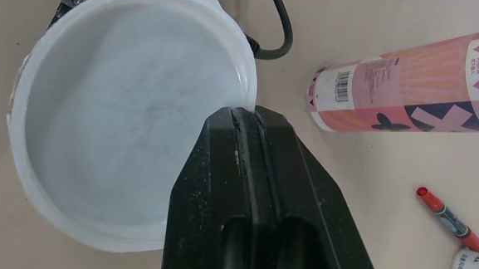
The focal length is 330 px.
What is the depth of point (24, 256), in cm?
19.0
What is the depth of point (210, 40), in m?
0.099
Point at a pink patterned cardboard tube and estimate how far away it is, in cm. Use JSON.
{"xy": [422, 89], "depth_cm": 21.3}
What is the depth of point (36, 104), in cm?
7.8
